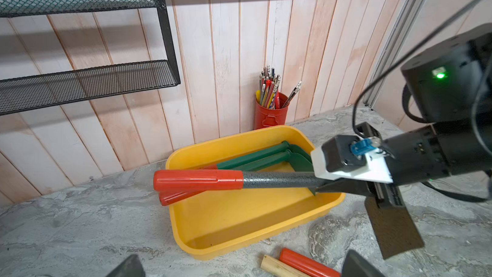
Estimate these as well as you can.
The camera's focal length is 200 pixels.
How far away is the speckled grey shaft near (256, 180) from the hand's fingertips, in centimetres?
Answer: 15.1
